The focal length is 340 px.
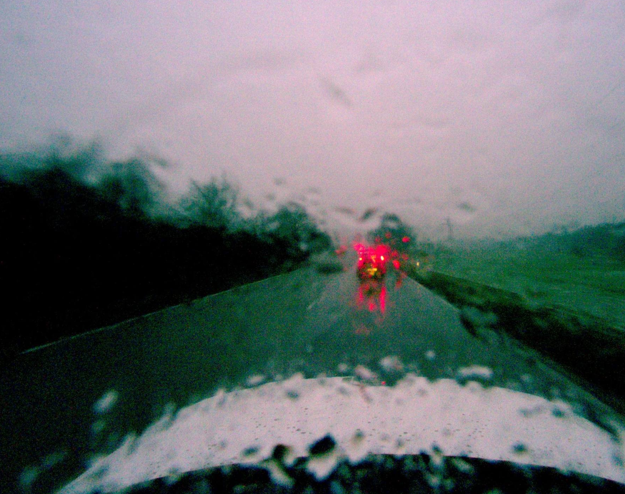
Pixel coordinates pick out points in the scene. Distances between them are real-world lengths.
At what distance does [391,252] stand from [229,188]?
17.1 meters

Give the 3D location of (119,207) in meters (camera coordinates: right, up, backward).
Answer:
(-8.88, 1.85, -17.76)

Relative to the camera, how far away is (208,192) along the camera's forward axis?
2908 cm

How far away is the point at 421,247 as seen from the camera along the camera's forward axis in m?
20.0

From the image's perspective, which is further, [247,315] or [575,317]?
[575,317]

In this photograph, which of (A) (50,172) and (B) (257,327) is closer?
(B) (257,327)

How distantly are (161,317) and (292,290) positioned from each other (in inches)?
211

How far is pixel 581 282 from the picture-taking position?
35049mm

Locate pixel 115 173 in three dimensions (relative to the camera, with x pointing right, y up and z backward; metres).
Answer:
(-8.88, 3.34, -17.43)

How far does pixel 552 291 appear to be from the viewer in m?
29.2

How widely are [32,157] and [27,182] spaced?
876 millimetres

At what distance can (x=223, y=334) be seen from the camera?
6.74 meters

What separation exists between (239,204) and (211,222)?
2.80m

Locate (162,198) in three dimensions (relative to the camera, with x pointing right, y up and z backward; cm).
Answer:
(-780, 259, -1980)

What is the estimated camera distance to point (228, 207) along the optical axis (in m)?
32.3

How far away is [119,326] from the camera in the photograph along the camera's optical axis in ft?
26.3

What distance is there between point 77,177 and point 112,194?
3111 millimetres

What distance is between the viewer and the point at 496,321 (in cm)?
640

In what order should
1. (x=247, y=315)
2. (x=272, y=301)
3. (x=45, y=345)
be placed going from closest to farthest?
(x=45, y=345), (x=247, y=315), (x=272, y=301)

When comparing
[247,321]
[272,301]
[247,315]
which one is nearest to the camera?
[247,321]

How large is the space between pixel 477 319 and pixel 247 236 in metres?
34.5

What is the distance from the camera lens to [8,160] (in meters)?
12.6

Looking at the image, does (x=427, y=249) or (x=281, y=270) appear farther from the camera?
(x=281, y=270)
